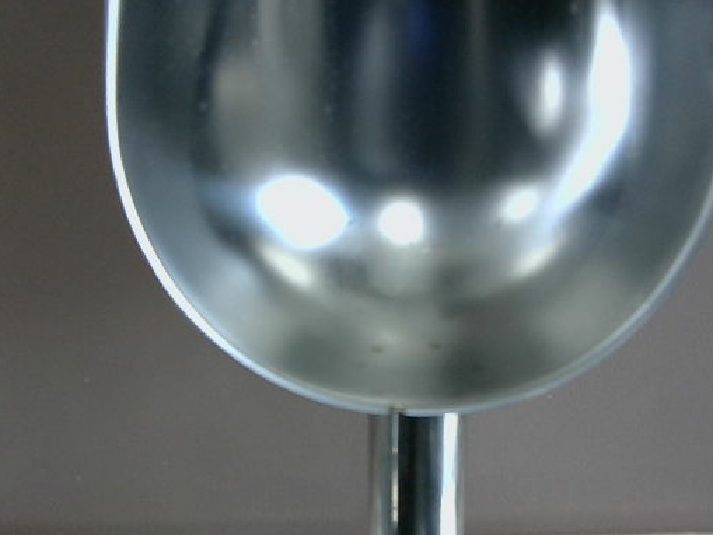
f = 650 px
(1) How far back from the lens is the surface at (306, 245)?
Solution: The depth is 13.1 centimeters.
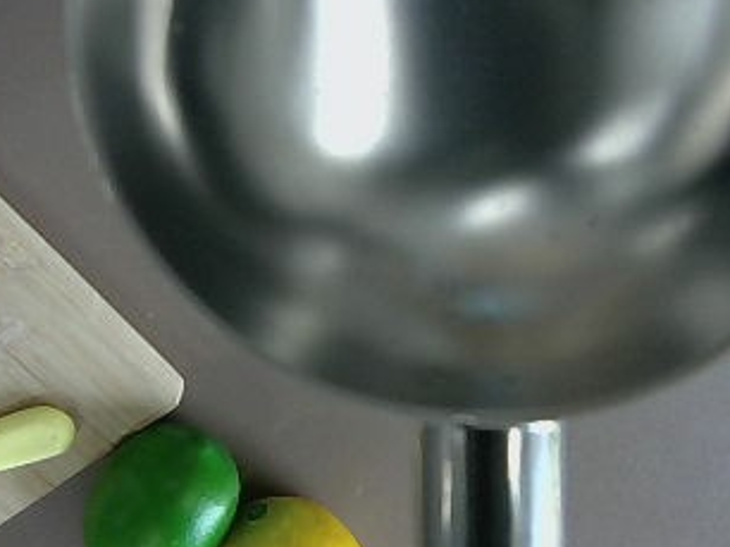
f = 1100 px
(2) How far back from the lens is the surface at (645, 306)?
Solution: The depth is 14.5 centimeters.
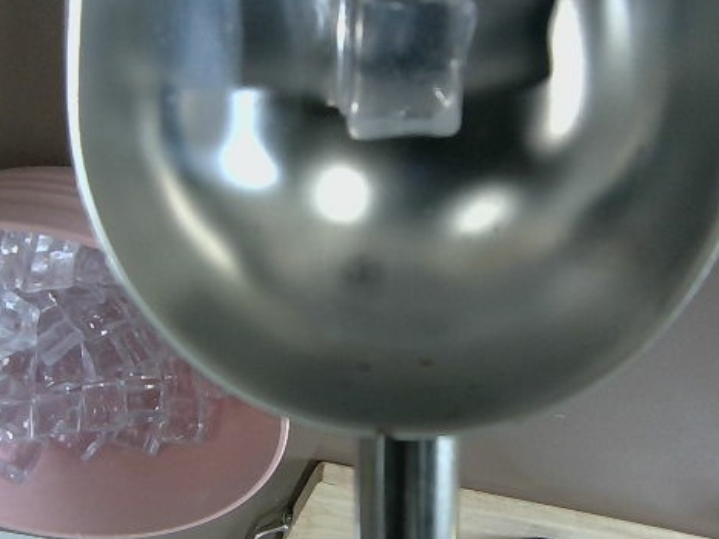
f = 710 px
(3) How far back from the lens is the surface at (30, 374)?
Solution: The depth is 33.0 centimeters.
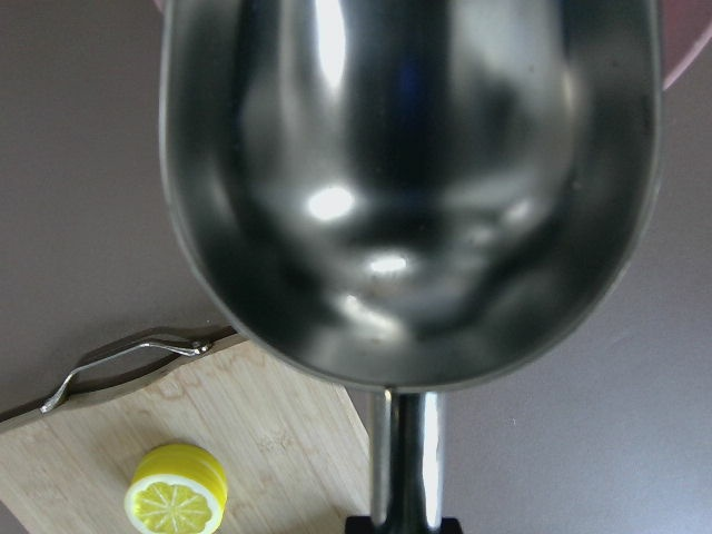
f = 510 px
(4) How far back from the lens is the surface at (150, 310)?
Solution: The depth is 30.9 centimeters.
